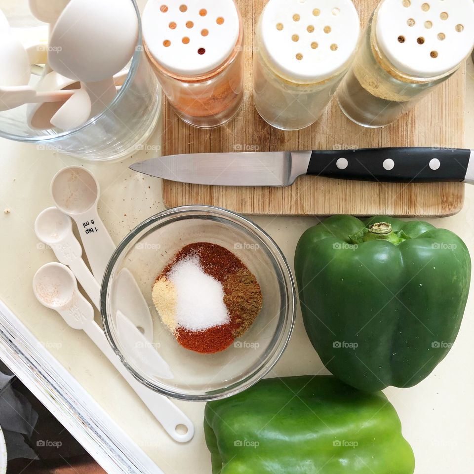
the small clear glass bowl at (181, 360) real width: 11.1 centimeters
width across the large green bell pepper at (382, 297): 9.8 centimeters
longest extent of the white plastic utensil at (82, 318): 13.3 centimeters
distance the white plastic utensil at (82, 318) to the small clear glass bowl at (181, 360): 6.5 centimeters
